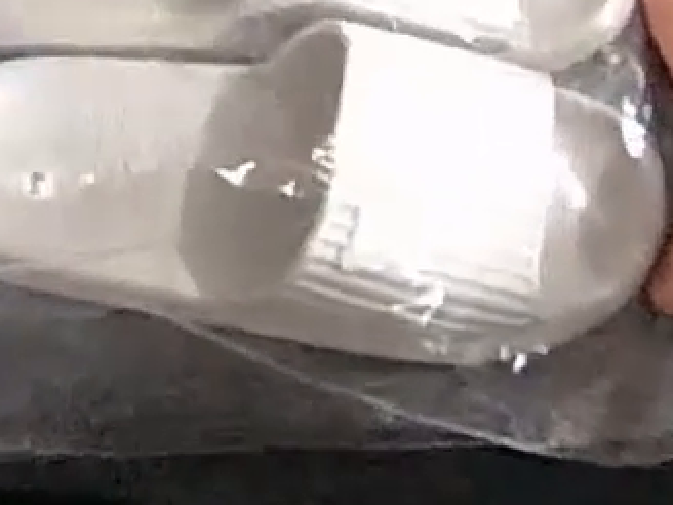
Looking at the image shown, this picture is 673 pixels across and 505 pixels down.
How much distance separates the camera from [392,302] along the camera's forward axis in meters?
0.436

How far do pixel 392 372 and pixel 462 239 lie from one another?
5.9cm

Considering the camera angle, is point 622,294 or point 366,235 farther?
point 622,294

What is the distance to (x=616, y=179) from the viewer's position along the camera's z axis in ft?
1.596

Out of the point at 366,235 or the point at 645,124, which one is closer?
the point at 366,235

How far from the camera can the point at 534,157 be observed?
18.25 inches

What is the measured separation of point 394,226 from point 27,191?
14.1cm

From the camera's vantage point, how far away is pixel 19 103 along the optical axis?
18.86 inches

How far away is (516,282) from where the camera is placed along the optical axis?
0.454 metres

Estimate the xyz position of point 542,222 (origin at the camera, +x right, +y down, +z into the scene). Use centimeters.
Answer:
(7.3, -1.1, 46.1)

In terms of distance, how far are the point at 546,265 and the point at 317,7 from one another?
0.122m

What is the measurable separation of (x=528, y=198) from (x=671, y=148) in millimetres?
74

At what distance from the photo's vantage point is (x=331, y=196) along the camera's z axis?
0.428 metres

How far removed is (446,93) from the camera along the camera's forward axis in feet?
1.484

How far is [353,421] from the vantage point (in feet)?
1.575

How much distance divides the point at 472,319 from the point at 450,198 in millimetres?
42

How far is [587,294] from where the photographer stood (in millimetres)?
475

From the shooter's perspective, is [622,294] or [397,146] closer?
[397,146]

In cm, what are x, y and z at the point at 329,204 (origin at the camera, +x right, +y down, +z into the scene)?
(-0.2, -1.6, 42.9)

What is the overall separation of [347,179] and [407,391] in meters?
0.087

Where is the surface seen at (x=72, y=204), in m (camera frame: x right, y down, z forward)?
(-0.099, -0.018, 0.477)
